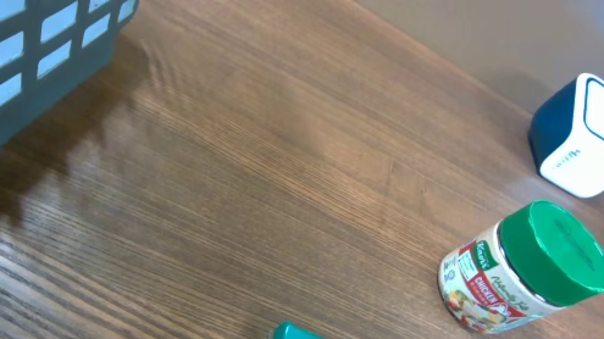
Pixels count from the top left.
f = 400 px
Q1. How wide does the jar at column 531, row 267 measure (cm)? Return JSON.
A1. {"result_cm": 6.3}

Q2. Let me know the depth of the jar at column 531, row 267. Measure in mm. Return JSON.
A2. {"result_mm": 233}

